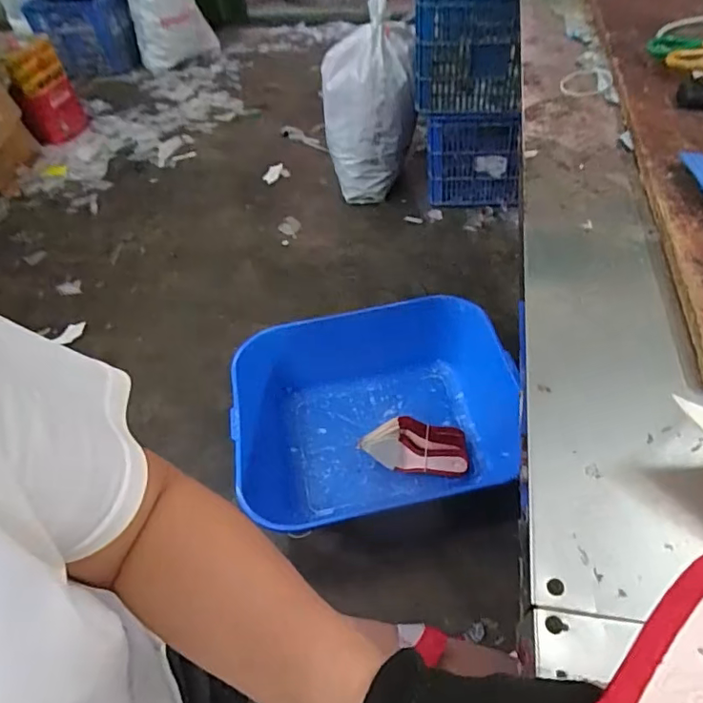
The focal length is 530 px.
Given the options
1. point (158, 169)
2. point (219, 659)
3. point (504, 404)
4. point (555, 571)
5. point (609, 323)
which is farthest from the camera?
point (158, 169)

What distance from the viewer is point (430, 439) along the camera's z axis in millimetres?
1154

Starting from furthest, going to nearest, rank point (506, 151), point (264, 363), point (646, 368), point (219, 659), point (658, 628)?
point (506, 151)
point (264, 363)
point (646, 368)
point (219, 659)
point (658, 628)

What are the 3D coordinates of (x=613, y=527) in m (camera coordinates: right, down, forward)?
(0.175, 0.118, 0.336)

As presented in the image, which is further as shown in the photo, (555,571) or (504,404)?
(504,404)

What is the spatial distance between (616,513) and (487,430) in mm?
842

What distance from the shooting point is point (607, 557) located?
0.32 meters

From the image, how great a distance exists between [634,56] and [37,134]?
2.38 metres

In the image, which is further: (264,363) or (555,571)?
(264,363)

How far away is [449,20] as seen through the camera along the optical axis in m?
1.55

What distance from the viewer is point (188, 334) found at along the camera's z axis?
59.38 inches

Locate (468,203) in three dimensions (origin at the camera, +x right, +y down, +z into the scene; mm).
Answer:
(404, -500, 1815)

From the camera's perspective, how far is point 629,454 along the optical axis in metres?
0.37

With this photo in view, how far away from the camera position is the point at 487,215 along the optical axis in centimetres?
179.0

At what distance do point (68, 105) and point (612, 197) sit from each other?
2455mm

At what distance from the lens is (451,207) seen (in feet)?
6.01

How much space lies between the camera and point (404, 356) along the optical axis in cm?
130.6

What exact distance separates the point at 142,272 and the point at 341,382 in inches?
34.11

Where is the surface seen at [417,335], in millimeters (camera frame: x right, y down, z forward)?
(161, -37, 1277)

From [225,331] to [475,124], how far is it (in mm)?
953

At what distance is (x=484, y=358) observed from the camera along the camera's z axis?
1216 millimetres

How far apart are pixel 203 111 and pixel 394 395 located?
1856 mm

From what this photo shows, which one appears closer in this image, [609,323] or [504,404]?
[609,323]
